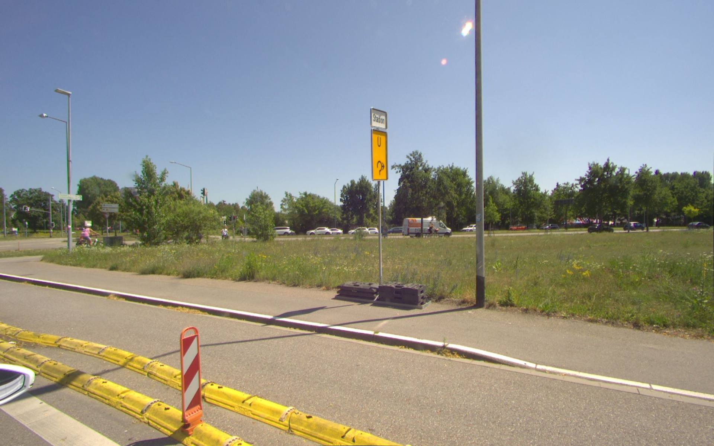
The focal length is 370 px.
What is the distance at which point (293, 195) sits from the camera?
70.6 metres

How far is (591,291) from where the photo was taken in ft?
22.9

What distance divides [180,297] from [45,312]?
91.1 inches

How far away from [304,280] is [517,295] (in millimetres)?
4871

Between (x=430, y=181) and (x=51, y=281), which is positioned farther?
(x=430, y=181)

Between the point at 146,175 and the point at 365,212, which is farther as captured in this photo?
the point at 365,212

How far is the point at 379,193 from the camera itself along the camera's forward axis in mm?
72406

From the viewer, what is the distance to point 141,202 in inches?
981

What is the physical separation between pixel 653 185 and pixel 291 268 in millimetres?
66481

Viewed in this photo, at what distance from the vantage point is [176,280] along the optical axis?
33.7 feet

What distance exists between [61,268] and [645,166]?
71.8 m

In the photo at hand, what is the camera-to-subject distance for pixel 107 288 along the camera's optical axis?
9.23 metres

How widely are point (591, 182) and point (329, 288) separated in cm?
5955

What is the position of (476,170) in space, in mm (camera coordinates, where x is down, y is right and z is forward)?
(-988, 2078, 6367)

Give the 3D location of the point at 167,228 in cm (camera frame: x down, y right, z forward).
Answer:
(-7, -1298, 2490)

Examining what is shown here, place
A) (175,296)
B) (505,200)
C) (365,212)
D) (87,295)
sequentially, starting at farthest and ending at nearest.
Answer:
(505,200) > (365,212) > (87,295) > (175,296)

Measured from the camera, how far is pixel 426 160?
46.8 meters

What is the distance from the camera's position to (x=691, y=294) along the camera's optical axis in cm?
629

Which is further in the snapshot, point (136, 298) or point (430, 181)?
point (430, 181)

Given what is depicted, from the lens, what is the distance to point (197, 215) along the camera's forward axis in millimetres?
27042

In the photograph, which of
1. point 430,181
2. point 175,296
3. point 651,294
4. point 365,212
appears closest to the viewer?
point 651,294

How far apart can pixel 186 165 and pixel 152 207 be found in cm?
2920

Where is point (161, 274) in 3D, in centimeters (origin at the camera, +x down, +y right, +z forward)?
(136, -626, 1167)
